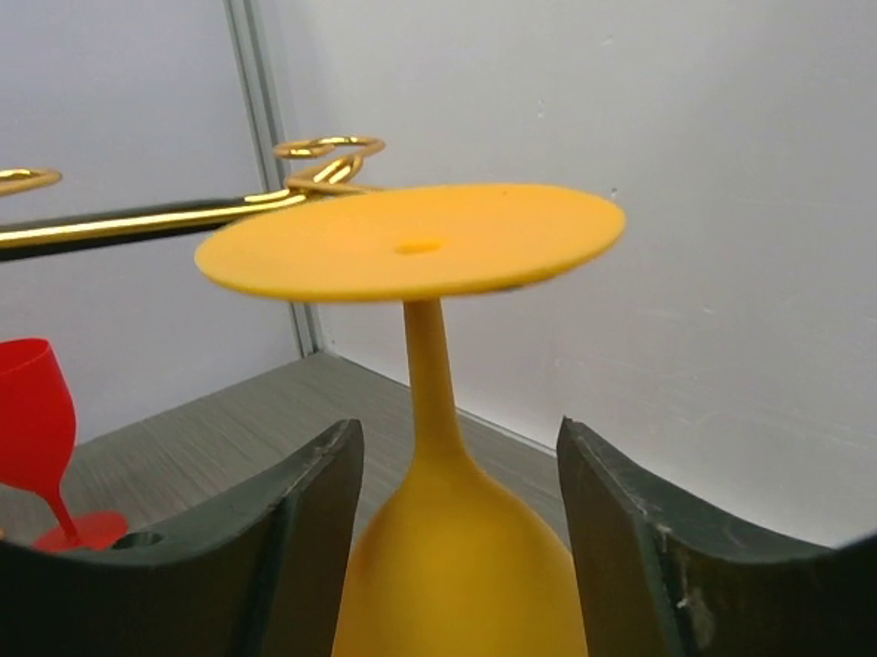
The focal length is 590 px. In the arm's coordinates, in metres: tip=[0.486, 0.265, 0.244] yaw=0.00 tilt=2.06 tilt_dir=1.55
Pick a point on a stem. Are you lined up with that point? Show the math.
Stem: at (439, 441)
Going straight down, the gripper lands at: (458, 432)
Gap right in the image ≈ -0.003 m
Gap up in the image ≈ -0.026 m
Image right, in the arm's axes = (cos(yaw), sin(yaw)) = (cos(0.00), sin(0.00)) = (1.000, 0.000)
Image up, in the arm's axes = (-sin(yaw), cos(yaw)) = (0.000, 1.000)
Move = gap right × image right + gap up × image up = -0.003 × (1.000, 0.000) + (-0.026) × (0.000, 1.000) = (-0.003, -0.026) m
New position = tip + move = (0.486, 0.265) + (-0.003, -0.026) = (0.483, 0.239) m
Length of the move = √((-0.003)² + (-0.026)²) = 0.026 m
Lined up (within 0.02 m)? 0.026 ≥ 0.02, so no
